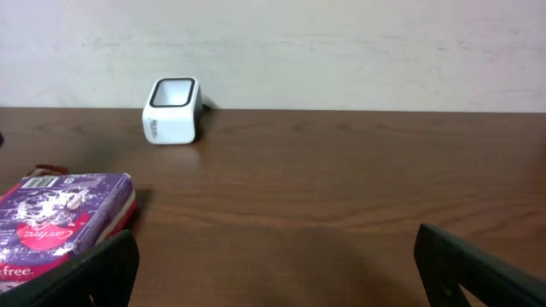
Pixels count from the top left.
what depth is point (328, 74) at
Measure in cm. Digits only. 57.2
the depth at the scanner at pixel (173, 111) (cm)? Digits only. 46.4
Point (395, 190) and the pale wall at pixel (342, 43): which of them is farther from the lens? pale wall at pixel (342, 43)
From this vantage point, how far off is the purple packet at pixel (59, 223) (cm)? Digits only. 25.4
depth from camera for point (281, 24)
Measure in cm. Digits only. 52.9
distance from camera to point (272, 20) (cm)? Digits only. 52.6
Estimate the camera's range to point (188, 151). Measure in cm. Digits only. 47.3
